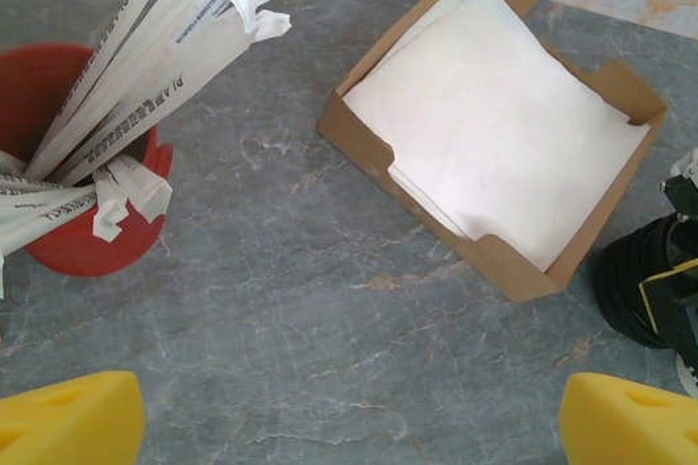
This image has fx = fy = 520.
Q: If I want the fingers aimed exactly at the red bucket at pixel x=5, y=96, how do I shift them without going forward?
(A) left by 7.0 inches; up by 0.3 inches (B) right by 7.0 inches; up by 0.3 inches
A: (A) left by 7.0 inches; up by 0.3 inches
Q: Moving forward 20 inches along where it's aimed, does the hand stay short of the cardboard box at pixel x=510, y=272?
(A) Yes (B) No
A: (B) No
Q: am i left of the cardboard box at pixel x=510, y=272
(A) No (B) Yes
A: (B) Yes
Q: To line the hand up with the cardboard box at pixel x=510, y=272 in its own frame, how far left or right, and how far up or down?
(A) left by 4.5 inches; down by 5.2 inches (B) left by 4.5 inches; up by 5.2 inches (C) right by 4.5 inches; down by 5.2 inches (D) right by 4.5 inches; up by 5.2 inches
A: (C) right by 4.5 inches; down by 5.2 inches
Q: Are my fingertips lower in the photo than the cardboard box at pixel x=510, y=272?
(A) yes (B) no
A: (A) yes
